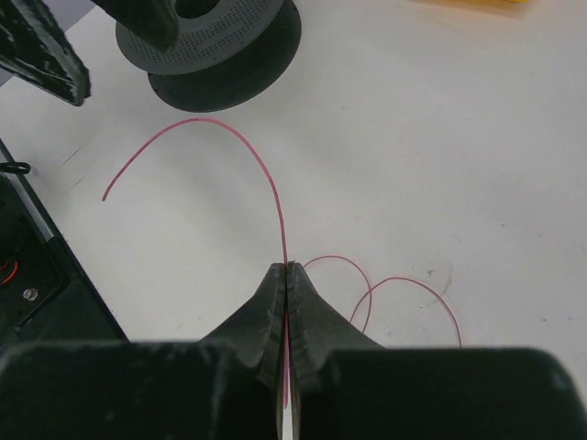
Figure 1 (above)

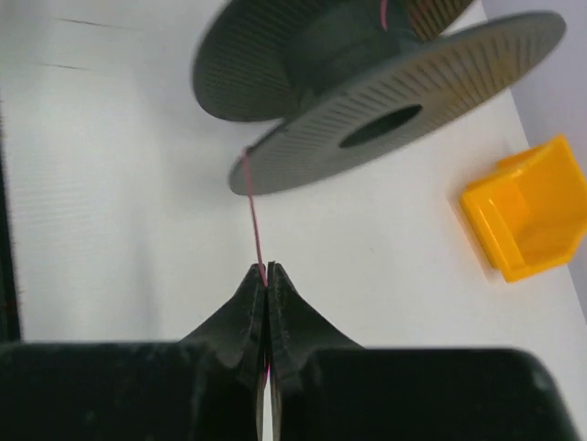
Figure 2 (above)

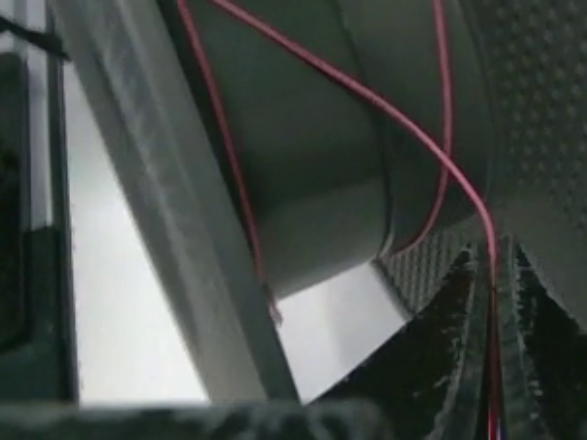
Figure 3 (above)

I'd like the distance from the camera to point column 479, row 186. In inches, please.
I'd estimate 6.8 in.
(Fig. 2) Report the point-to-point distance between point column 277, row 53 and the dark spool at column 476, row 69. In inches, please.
Somewhere around 4.0 in.
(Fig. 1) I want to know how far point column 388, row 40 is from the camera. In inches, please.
Looks like 16.6 in.
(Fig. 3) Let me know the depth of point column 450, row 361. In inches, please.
Approximately 3.5 in.
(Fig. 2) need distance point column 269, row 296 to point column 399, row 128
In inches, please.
It's about 6.4 in.
